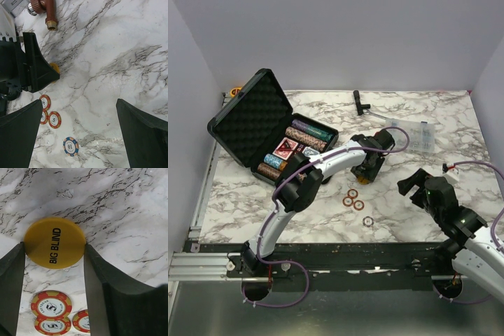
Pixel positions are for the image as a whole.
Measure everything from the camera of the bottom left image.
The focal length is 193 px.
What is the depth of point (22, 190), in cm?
12.7
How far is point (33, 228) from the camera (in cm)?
13.8
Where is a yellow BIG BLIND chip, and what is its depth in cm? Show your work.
Position in the image: (54, 242)
Opposite edges: (24, 243), (85, 243)
Apparent span = 85 - 24 = 61 px
Actual span ≈ 4.6 cm
Distance = focal length * actual span / apparent span = 193 * 4.6 / 61 = 14.6 cm
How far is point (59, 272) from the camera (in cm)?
16.6
